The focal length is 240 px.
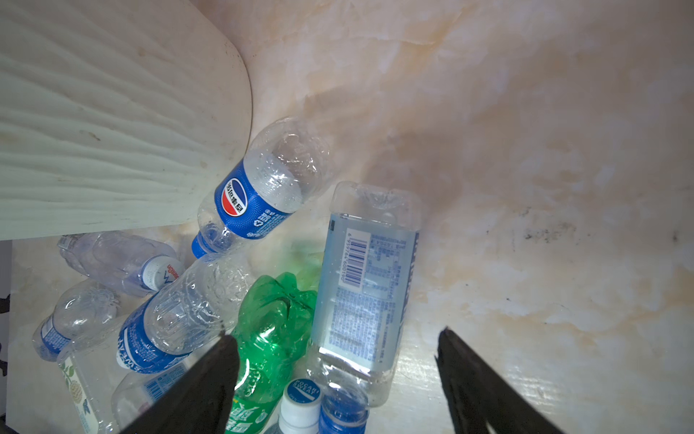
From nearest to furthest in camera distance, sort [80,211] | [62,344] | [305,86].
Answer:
1. [80,211]
2. [305,86]
3. [62,344]

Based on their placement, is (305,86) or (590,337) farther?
(305,86)

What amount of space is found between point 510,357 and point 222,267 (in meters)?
0.231

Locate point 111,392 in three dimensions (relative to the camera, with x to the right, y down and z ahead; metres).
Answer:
(-0.225, 0.175, 0.243)

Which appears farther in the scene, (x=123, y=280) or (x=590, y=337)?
(x=123, y=280)

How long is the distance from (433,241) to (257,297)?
137 mm

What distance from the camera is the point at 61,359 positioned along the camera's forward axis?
0.838 feet

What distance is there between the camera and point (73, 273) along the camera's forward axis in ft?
1.272

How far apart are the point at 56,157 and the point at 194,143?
0.260ft

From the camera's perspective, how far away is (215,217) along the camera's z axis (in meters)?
0.194

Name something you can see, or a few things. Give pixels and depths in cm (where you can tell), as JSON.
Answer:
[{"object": "clear flat-sided plastic bottle", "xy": [366, 286]}, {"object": "cream ribbed plastic bin", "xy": [94, 131], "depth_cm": 14.2}]

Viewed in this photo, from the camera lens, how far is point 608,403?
13.9cm

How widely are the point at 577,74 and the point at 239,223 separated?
0.801 ft

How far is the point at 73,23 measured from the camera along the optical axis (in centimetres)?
12.4

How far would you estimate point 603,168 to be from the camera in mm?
145

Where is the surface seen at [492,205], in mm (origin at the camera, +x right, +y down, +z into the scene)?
(106, 0, 166)

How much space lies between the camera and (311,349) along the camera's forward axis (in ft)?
0.504

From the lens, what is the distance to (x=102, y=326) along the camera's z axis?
287 mm
